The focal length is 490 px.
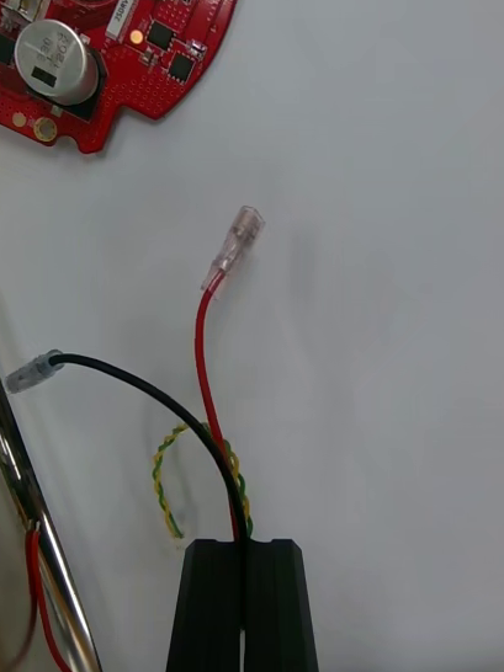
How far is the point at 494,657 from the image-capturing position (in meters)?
0.161

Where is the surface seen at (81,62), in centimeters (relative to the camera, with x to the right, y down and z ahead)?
(-3.8, -6.2, 10.6)

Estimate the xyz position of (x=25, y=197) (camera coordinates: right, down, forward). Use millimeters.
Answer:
(-64, -39, 134)

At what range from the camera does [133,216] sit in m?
0.134

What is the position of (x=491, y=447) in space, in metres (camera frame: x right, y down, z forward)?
(0.071, 0.033, 0.146)

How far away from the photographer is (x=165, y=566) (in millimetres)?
157

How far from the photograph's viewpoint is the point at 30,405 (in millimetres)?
147

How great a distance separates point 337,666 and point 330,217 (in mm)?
145

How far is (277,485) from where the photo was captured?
5.91 inches

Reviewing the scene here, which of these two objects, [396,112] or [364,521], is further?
[364,521]

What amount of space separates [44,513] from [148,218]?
98 mm

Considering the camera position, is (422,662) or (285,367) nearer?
(285,367)

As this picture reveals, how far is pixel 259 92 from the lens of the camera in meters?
0.126

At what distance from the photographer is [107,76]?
12.2 cm

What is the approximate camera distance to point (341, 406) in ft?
0.473

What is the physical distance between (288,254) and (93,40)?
0.245 feet

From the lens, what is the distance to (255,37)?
0.404 ft

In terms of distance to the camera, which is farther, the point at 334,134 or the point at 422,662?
the point at 422,662

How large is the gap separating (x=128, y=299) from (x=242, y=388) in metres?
0.042

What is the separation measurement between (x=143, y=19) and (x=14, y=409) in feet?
0.381
